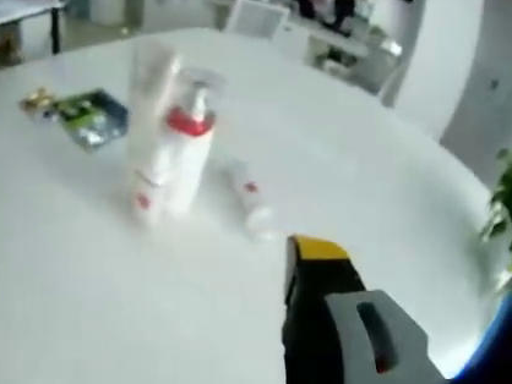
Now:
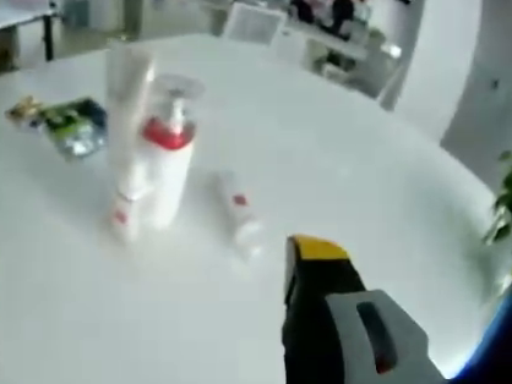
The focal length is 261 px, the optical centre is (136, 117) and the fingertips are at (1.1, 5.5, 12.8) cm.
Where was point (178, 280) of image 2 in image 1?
[195, 263]
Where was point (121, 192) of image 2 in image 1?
[146, 177]
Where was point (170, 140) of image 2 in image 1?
[193, 127]
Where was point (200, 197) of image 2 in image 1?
[215, 184]
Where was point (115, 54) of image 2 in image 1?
[140, 46]
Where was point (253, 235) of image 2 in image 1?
[264, 220]
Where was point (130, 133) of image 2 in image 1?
[154, 121]
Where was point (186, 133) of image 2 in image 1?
[207, 122]
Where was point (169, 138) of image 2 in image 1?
[191, 126]
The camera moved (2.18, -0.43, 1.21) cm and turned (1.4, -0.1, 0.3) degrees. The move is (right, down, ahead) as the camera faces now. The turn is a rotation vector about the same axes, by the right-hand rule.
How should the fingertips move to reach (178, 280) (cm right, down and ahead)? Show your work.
In image 1: (195, 263)
Lens distortion: too large to triangulate
Estimated depth ≈ 21.8 cm
Right of the camera ≈ 4.1 cm
Down from the camera ≈ 16.1 cm
Offset = (right, down, depth) - fingertips = (4.1, 16.1, 21.8) - (1.1, 5.5, 12.8) = (3.0, 10.6, 9.0) cm
Would the fingertips close on that exact spot? no
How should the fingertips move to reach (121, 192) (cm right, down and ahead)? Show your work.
In image 1: (146, 177)
Lens distortion: small
Without the rotation = (146, 177) rotated by (-1.4, 0.1, -0.3) degrees = (147, 184)
Shift in x = 147 - 121 = 26 px
Pixels from centre = 147 - 136 = 11 px
Depth = (focal length * move right - pixels from centre * move ahead) / shift = (261 * 2.18 - 11 * 1.21) / 26 = (568.98 - 13.31) / 26 = 555.67 / 26 = 21.4 cm
Right of the camera ≈ -1.3 cm
Down from the camera ≈ 6.4 cm
Offset = (right, down, depth) - fingertips = (-1.3, 6.4, 21.4) - (1.1, 5.5, 12.8) = (-2.4, 0.9, 8.6) cm
Would the fingertips close on that exact spot? no
